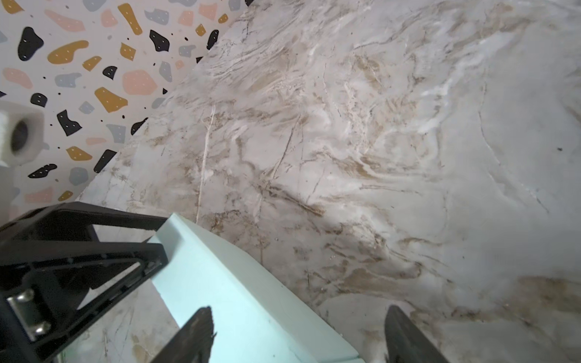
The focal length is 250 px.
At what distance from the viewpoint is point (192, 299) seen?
0.152 meters

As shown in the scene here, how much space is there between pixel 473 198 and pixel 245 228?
0.741 feet

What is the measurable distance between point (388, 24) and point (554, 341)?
0.349 metres

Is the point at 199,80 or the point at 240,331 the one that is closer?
the point at 240,331

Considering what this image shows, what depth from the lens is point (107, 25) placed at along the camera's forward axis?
466 millimetres

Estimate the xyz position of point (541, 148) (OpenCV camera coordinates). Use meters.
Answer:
(0.206, -0.025, 0.197)

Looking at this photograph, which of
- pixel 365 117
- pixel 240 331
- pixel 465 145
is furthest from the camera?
pixel 365 117

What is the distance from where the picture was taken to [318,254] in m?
0.240

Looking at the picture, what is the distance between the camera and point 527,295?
6.50 inches

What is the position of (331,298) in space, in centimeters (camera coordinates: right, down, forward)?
(3.6, 9.6, 21.8)

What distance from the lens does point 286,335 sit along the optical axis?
123mm

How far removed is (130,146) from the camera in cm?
49.0

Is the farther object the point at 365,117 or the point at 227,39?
the point at 227,39

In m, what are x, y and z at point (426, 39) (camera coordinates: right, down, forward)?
(0.166, -0.162, 0.295)

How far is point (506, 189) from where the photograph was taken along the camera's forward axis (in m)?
0.196

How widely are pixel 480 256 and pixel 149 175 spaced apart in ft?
1.473

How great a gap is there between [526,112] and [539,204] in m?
0.083

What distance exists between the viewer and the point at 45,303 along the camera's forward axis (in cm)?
14.6

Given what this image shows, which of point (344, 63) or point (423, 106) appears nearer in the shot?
point (423, 106)

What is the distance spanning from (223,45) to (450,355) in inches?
22.14

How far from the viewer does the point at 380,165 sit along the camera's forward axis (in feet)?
0.823

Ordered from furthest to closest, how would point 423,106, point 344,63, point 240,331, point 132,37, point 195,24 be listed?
point 195,24
point 132,37
point 344,63
point 423,106
point 240,331

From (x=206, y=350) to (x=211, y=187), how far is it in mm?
270
